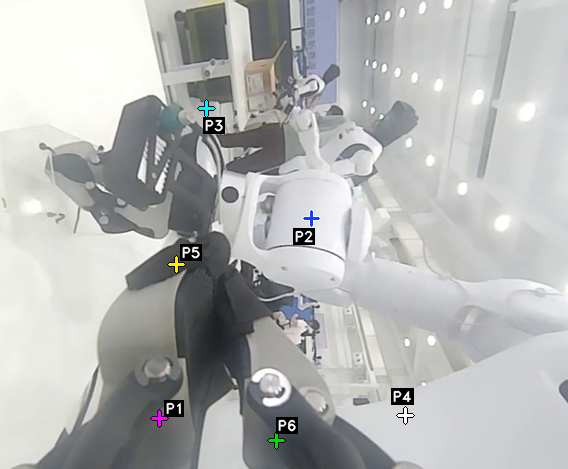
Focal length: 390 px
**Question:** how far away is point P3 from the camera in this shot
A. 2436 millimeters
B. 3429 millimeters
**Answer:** B

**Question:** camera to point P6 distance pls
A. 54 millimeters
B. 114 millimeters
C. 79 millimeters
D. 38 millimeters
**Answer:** C

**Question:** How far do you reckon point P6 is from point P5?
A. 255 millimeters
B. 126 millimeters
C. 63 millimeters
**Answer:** C

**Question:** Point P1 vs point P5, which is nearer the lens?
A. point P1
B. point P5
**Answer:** A

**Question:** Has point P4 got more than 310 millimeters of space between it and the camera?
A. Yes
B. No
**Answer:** A

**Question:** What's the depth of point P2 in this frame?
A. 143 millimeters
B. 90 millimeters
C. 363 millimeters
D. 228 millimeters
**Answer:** C

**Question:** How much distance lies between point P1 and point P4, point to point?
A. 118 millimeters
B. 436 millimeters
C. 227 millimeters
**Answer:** B

